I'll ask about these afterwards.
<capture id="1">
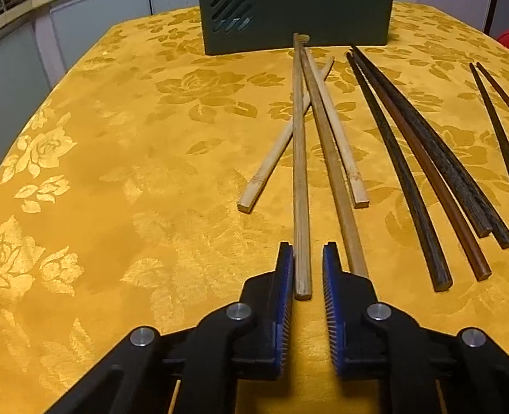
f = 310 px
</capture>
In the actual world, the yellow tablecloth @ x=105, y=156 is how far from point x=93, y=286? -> 98 mm
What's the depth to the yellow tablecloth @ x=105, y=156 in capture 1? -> 194 mm
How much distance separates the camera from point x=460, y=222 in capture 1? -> 129 mm
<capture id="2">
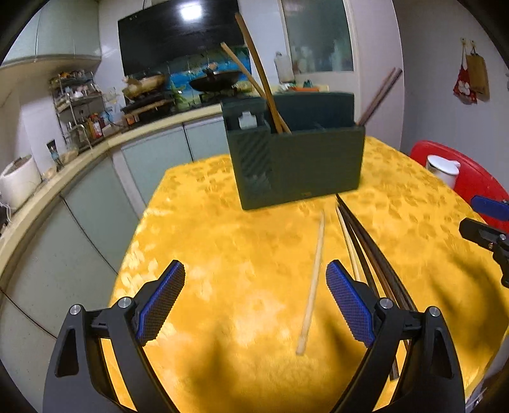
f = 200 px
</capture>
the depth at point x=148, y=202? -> 1023 mm
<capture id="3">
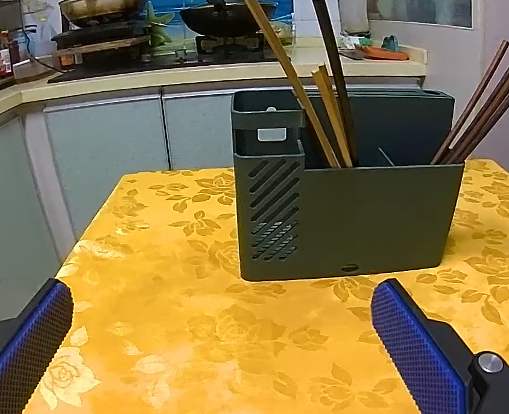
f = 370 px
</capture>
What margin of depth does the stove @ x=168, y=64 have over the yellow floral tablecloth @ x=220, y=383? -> 730 mm
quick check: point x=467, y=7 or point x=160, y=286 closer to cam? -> Point x=160, y=286
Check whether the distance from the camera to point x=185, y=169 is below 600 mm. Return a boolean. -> False
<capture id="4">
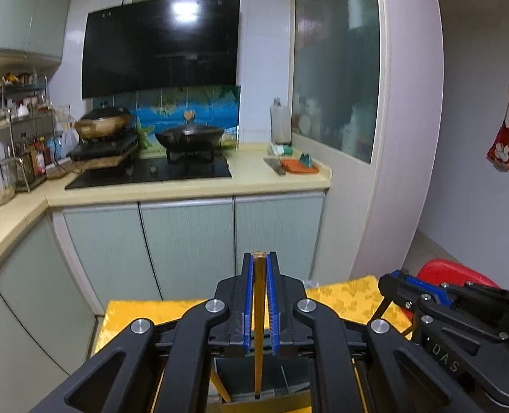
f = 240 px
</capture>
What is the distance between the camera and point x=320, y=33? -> 832 mm
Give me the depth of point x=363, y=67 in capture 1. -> 246 mm
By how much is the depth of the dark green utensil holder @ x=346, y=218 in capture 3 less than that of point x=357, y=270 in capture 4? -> 498 mm
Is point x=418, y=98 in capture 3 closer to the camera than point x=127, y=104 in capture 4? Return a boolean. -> True
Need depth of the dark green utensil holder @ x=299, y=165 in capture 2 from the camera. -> 268 mm
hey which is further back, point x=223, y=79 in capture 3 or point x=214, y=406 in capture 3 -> Point x=223, y=79 in capture 3
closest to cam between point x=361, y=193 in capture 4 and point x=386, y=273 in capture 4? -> Point x=361, y=193 in capture 4
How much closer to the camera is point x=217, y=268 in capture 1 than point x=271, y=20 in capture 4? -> 922 mm
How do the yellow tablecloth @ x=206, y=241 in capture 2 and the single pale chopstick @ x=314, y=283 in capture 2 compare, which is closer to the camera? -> The single pale chopstick
